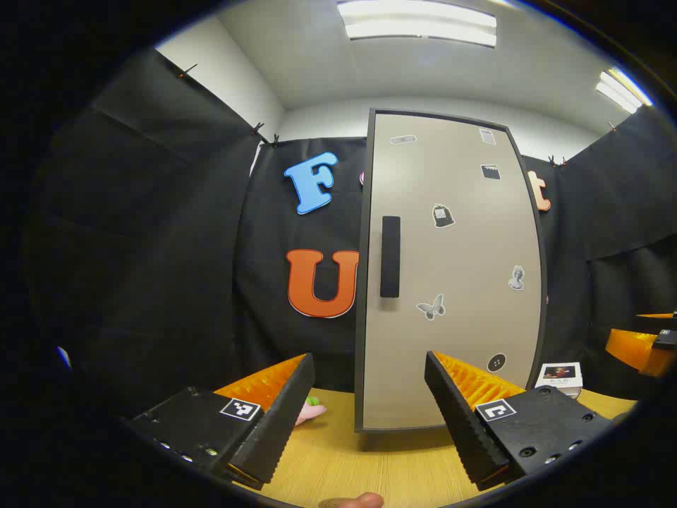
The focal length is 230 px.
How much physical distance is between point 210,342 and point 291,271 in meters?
0.461

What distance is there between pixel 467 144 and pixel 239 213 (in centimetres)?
86.2

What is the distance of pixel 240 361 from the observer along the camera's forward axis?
31.55 inches

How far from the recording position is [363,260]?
359 mm

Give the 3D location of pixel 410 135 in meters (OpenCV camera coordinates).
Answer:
(0.143, -0.291, 0.405)

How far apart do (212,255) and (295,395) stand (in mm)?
809

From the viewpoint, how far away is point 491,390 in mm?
72

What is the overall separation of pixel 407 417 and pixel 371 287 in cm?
30.1

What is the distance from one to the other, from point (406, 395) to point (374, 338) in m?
0.143

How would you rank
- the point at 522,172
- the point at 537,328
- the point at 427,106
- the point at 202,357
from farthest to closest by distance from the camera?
the point at 427,106
the point at 202,357
the point at 522,172
the point at 537,328

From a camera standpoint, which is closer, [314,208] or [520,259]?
[520,259]

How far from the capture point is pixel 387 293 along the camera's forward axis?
0.335 metres

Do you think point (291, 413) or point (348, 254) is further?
point (348, 254)

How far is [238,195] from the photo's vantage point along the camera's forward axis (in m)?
0.877

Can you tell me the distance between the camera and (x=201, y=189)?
0.708 m

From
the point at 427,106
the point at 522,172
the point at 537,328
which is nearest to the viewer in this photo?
the point at 537,328

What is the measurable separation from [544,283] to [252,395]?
473 millimetres

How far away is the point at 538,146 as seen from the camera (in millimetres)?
995

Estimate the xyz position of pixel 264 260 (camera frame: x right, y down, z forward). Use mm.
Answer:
(-297, 29, 871)

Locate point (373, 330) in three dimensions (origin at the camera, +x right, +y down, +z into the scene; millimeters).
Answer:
(53, 141, 342)

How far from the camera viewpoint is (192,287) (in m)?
0.675

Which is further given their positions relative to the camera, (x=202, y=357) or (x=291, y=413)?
(x=202, y=357)

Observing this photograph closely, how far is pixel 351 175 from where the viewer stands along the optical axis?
3.030 ft
